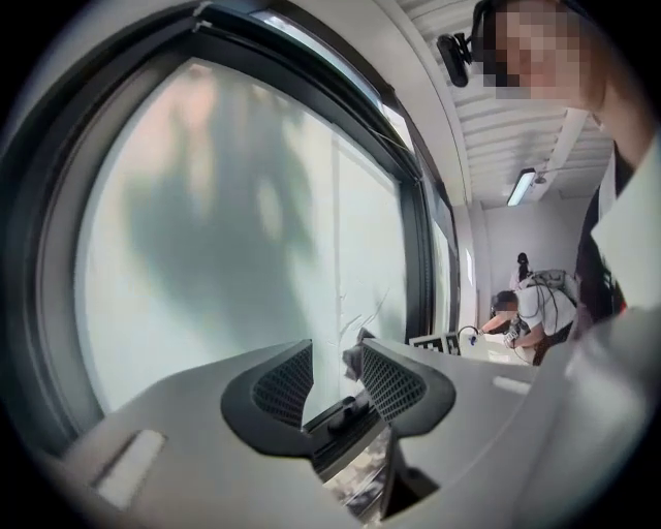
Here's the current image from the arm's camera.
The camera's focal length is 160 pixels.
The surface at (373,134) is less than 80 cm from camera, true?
yes
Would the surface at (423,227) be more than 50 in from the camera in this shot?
no
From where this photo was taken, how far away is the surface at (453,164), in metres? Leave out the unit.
1.565
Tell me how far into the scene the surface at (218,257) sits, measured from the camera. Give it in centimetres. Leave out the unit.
17.7
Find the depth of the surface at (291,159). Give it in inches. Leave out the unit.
10.4
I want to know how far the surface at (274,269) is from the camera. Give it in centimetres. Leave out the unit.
23.2
